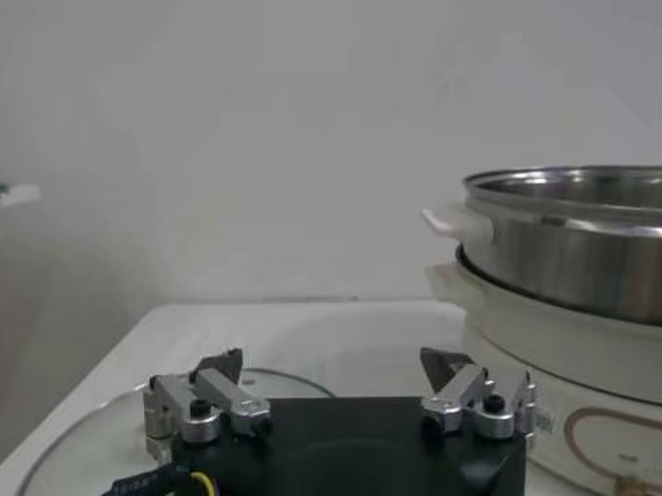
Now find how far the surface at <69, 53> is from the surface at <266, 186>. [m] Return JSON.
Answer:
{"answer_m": 0.340}
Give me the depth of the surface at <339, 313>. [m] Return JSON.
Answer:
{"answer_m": 0.672}
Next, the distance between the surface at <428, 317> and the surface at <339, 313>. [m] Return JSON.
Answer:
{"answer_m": 0.131}
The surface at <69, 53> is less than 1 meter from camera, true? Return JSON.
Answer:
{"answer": true}
